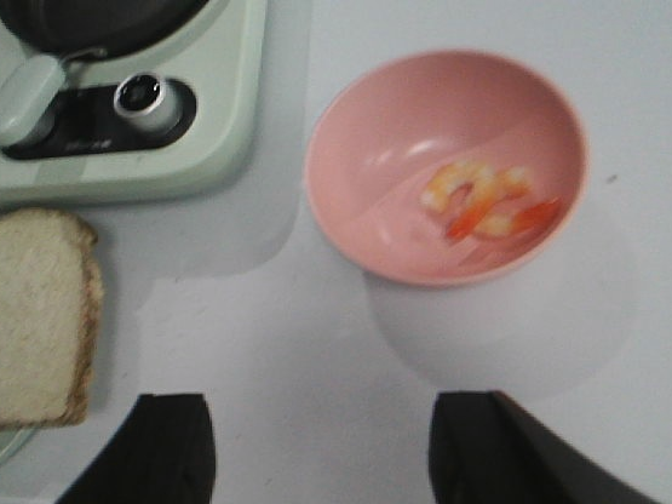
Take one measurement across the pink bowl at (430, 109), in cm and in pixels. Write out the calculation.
Physical span ≈ 13.1 cm
Edges: (305, 168), (585, 168)
Span in pixels = 585 − 305 = 280 px
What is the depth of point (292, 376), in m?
0.330
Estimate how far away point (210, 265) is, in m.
0.370
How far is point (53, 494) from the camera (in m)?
0.345
